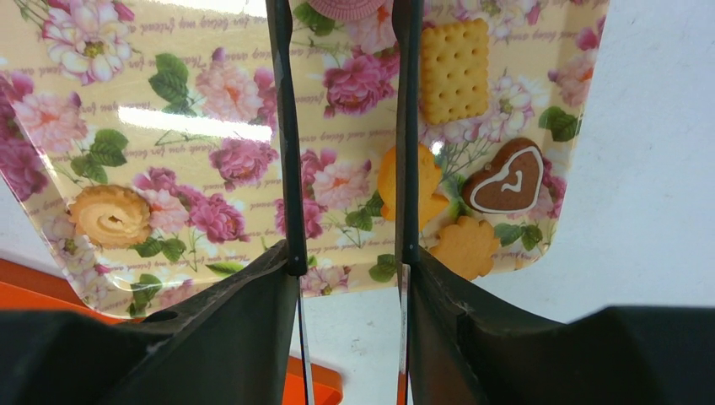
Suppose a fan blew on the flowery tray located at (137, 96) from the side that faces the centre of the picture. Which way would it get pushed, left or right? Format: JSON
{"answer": "left"}

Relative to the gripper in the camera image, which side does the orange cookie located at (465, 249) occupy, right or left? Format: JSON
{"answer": "right"}

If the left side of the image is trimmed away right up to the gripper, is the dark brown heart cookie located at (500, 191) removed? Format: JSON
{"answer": "no"}

